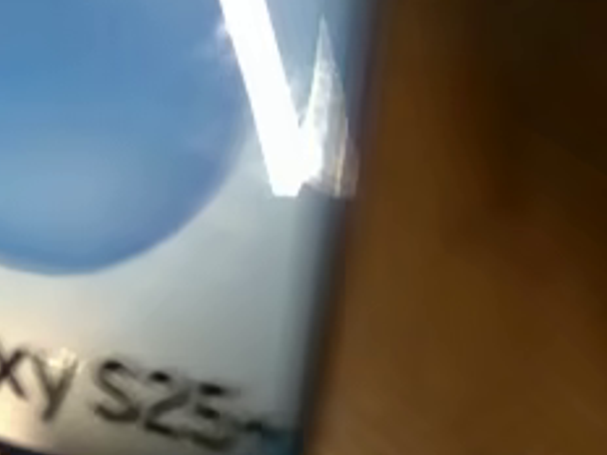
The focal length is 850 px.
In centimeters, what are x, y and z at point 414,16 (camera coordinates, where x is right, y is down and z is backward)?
(4.1, -8.0, -33.6)

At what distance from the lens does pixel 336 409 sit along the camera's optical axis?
1.026ft

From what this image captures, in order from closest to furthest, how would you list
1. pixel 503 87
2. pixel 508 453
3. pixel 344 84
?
pixel 344 84, pixel 508 453, pixel 503 87

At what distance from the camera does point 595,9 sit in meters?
0.33

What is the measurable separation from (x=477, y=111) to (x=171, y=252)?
9.69 inches

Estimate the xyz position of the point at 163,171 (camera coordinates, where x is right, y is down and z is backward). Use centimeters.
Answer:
(-1.6, -0.6, -9.6)

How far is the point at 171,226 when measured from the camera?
0.318ft

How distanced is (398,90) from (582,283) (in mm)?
95

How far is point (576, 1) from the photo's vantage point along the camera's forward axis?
329 millimetres

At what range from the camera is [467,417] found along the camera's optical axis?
307 mm

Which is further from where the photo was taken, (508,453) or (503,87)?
(503,87)

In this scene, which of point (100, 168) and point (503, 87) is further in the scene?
point (503, 87)

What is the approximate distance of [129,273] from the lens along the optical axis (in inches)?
3.90

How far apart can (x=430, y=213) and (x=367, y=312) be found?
0.141ft

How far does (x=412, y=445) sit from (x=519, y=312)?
0.197 feet

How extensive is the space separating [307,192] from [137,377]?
0.103 feet

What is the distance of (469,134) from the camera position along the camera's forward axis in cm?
32.5

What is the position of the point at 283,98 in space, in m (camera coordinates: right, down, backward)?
(-0.002, -0.014, -0.090)

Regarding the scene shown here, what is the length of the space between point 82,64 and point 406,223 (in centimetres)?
23.5

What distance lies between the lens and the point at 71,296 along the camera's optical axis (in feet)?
0.33

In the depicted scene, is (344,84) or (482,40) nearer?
(344,84)

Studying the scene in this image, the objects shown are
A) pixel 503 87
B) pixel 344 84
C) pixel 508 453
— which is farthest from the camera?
pixel 503 87

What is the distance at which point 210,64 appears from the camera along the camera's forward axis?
0.09 m
